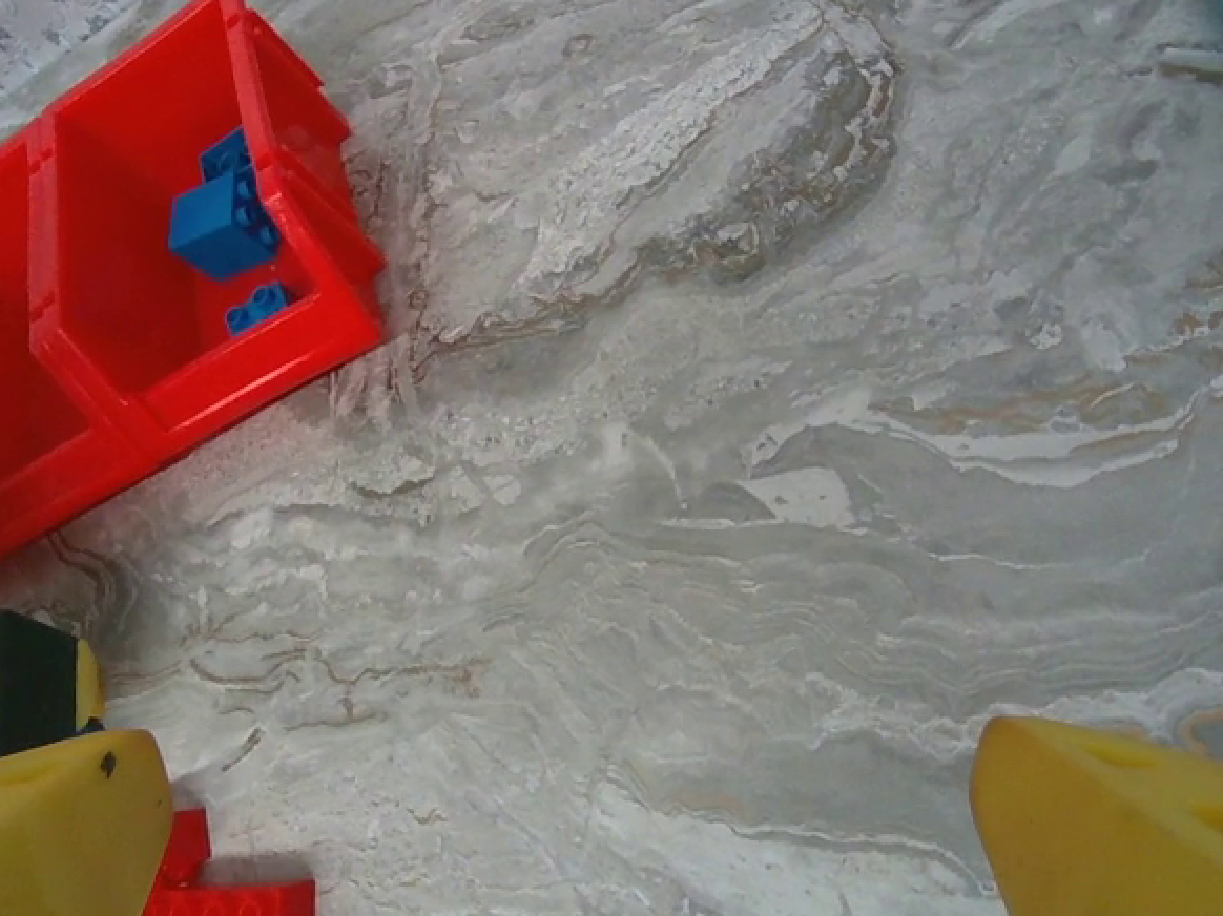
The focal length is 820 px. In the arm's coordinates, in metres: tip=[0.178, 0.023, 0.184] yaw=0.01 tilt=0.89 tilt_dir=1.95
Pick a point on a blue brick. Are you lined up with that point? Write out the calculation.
Blue brick: pixel (225, 234)
Spot straight below the gripper: (813, 766)
Error right in the picture: about -0.232 m
Error up in the picture: about 0.236 m
Picture right, in the arm's axes = (cos(yaw), sin(yaw)) = (cos(0.01), sin(0.01)) = (1.000, 0.010)
Picture up, in the arm's axes = (-sin(yaw), cos(yaw)) = (-0.010, 1.000)
Move = error right * picture right + error up * picture up = -0.232 * (1.000, 0.010) + 0.236 * (-0.010, 1.000) = (-0.234, 0.234) m
Target = tip + move = (0.178, 0.023) + (-0.234, 0.234) = (-0.056, 0.257) m
Distance to move = sqrt((-0.234)^2 + 0.234^2) = 0.331 m
Lined up (within 0.02 m)? 0.331 >= 0.02, so no
